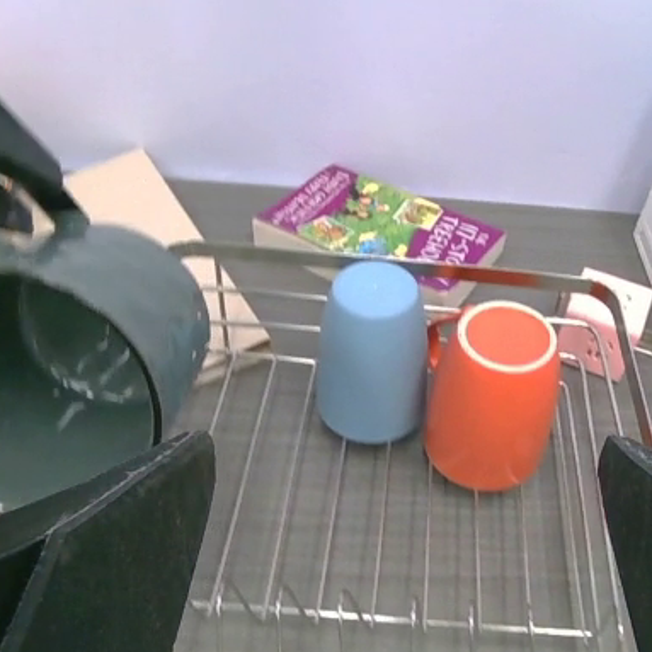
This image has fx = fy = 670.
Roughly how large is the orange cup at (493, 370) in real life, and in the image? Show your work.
Real span ≈ 12.1 cm
Endpoints: (489, 491), (496, 302)
Span in pixels = sqrt((496 - 489)^2 + (491 - 302)^2) = 189 px
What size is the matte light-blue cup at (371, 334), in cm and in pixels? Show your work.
Real span ≈ 12.2 cm
Endpoints: (371, 261), (371, 443)
Span in pixels = 443 - 261 = 182 px
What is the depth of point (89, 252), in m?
0.219
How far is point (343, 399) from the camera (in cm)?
42.9
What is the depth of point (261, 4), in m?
0.568
